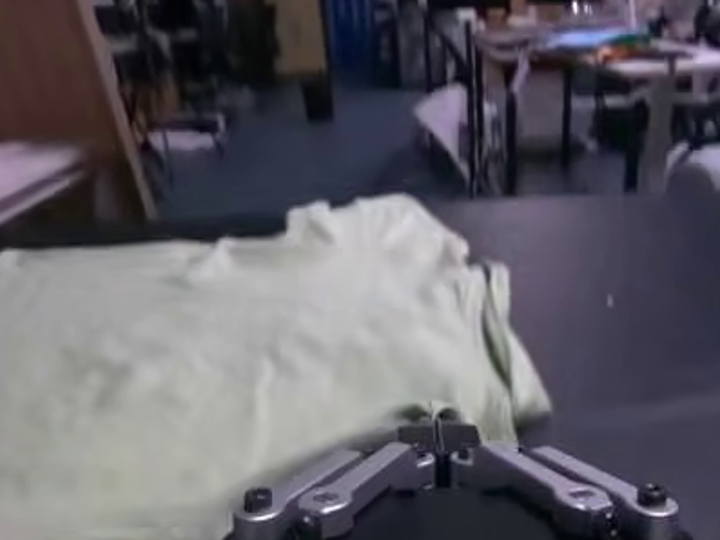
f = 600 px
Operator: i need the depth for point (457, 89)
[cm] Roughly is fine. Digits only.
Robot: 354
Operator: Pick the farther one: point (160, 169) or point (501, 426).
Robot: point (160, 169)
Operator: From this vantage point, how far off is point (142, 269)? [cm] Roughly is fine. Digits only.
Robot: 61
